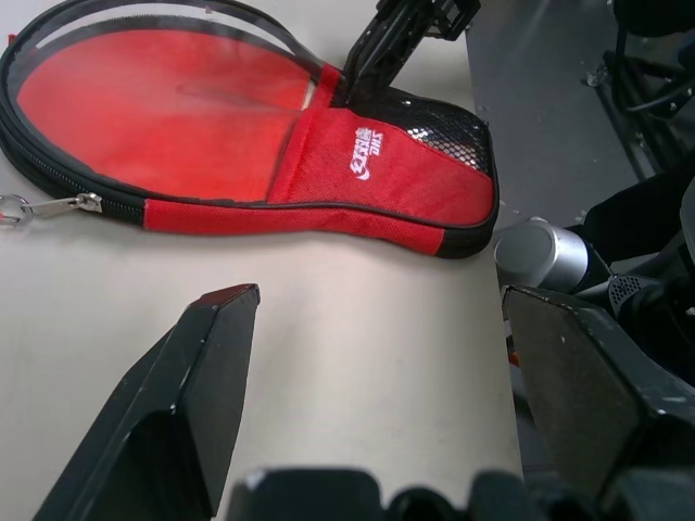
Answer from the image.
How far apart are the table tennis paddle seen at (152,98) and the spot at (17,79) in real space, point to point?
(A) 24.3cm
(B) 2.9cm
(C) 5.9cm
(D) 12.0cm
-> C
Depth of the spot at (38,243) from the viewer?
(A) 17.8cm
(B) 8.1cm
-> A
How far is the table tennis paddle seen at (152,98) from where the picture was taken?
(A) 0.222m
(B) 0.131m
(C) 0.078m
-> A
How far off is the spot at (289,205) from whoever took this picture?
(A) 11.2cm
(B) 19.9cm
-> B
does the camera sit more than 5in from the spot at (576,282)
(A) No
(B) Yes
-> B
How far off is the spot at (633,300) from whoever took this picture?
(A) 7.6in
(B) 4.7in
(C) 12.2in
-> C
